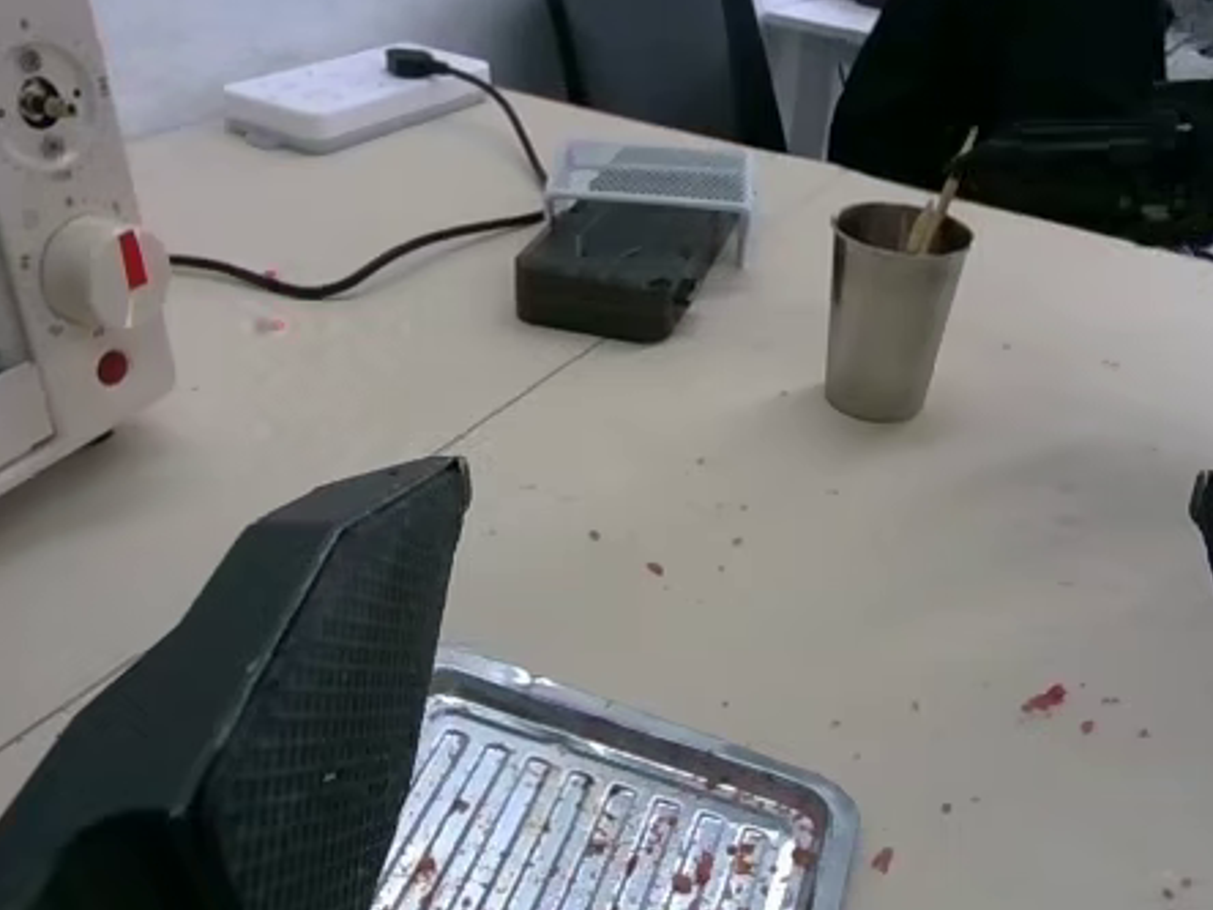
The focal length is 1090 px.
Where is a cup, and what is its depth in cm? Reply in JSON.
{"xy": [889, 293], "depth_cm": 45.8}
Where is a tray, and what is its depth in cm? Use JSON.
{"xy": [610, 894], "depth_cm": 26.6}
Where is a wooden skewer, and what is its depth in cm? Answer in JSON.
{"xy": [927, 225], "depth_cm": 47.4}
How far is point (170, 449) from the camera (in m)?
0.414
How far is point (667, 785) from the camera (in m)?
0.294
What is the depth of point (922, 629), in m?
0.366
